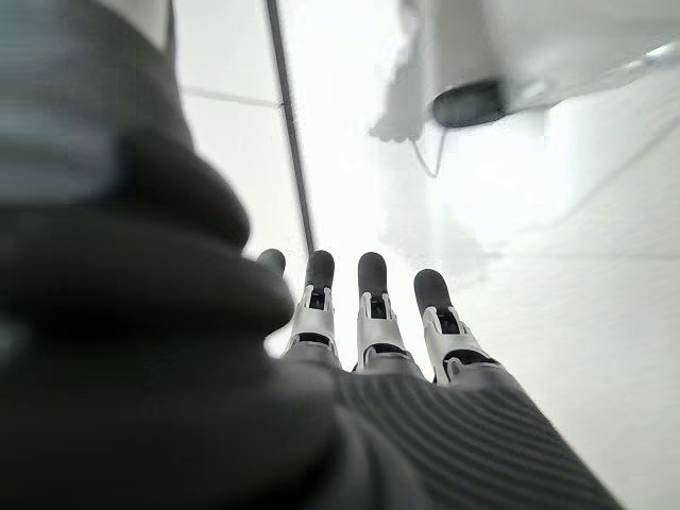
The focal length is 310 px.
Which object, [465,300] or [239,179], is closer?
[239,179]

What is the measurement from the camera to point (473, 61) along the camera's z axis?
460 mm

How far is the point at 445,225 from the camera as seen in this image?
54.3cm

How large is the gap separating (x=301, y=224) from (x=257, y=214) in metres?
0.12

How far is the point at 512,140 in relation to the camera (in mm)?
475

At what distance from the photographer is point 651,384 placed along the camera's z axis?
488 mm

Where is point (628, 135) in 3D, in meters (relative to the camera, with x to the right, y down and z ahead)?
(0.434, -0.167, 0.422)

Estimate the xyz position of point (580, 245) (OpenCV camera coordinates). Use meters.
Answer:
(0.411, -0.017, 0.479)

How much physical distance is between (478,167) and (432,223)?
11.1 centimetres

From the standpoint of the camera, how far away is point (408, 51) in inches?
19.09

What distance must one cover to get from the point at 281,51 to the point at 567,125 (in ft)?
1.46

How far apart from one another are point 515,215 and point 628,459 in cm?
48.6

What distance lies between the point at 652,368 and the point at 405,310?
388 mm

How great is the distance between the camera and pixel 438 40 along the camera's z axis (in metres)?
0.47

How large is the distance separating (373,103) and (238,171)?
0.893 feet

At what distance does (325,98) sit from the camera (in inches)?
21.72

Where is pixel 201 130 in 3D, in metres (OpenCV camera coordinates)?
(-0.127, -0.145, 0.359)

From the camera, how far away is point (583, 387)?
1.740 feet

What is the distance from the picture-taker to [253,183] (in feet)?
1.43
